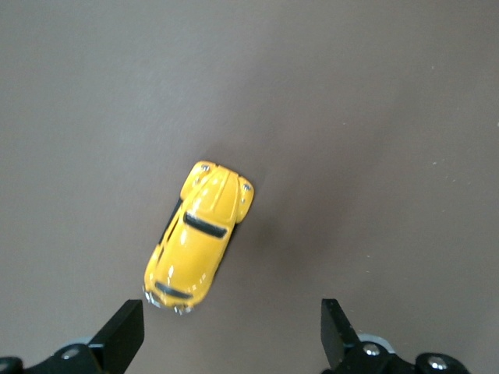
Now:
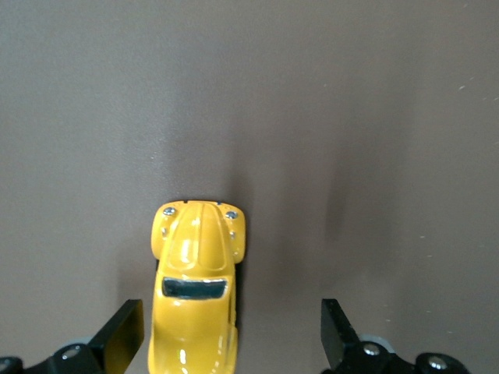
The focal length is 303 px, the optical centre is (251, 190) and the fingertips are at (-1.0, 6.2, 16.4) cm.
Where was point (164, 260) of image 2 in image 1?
[189, 201]
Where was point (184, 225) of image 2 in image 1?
[212, 182]
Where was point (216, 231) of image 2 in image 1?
[232, 194]
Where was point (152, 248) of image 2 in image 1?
[182, 190]
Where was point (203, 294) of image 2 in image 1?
[209, 232]
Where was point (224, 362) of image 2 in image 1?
[200, 289]
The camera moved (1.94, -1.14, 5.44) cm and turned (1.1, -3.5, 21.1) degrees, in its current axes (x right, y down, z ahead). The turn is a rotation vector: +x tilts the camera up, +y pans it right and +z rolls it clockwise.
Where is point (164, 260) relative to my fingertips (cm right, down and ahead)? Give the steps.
Match in image 1: (189, 201)
Lens distortion: small
Corrected for the turn = (189, 201) rotated by (-1.1, 3.5, -21.1) degrees = (217, 225)
Disparity in x = 217 - 164 = 53 px
Pixels from centre = 217 - 251 = -34 px
Depth = (focal length · move right - pixels from centre · move ahead) / disparity = (303 · 1.94 - (-34) · 5.44) / 53 = (587.82 - (-184.96)) / 53 = 772.78 / 53 = 14.6 cm
Right of the camera = (x - centre x) · depth / focal length = (164 - 251) · 14.6 / 303 = -4.2 cm
Down from the camera = (y - centre y) · depth / focal length = (260 - 190) · 14.6 / 303 = 3.4 cm
From the fingertips = (right, down, depth) - fingertips = (-4.2, 3.4, 14.6) - (-1.0, 6.2, 16.4) = (-3.2, -2.8, -1.8) cm
Between the fingers? no
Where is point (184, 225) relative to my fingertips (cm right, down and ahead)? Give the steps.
Match in image 1: (212, 182)
Lens distortion: small
Corrected for the turn = (212, 182) rotated by (-1.1, 3.5, -21.1) degrees = (231, 199)
Disparity in x = 231 - 184 = 47 px
Pixels from centre = 231 - 251 = -20 px
Depth = (focal length · move right - pixels from centre · move ahead) / disparity = (303 · 1.94 - (-20) · 5.44) / 47 = (587.82 - (-108.8)) / 47 = 696.62 / 47 = 14.8 cm
Right of the camera = (x - centre x) · depth / focal length = (184 - 251) · 14.8 / 303 = -3.3 cm
Down from the camera = (y - centre y) · depth / focal length = (225 - 190) · 14.8 / 303 = 1.7 cm
From the fingertips = (right, down, depth) - fingertips = (-3.3, 1.7, 14.8) - (-1.0, 6.2, 16.4) = (-2.3, -4.5, -1.6) cm
Between the fingers? no
